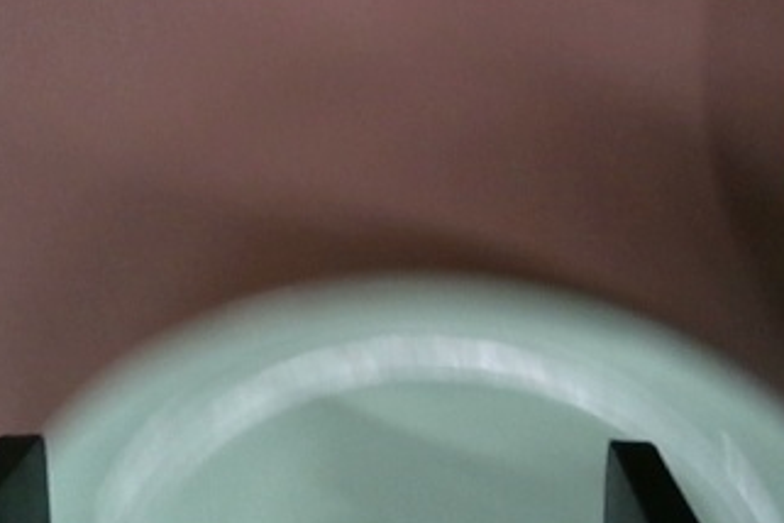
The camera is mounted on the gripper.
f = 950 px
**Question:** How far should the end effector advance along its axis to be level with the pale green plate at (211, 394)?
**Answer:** 0.028 m

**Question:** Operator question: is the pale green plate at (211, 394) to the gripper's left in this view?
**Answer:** yes

